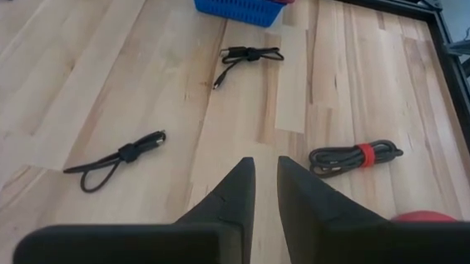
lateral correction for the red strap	Right by 14.4 centimetres.
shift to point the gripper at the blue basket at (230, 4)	Left by 3.0 centimetres; up by 8.0 centimetres.
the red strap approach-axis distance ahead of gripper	21.1 centimetres.
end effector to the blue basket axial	35.8 centimetres.
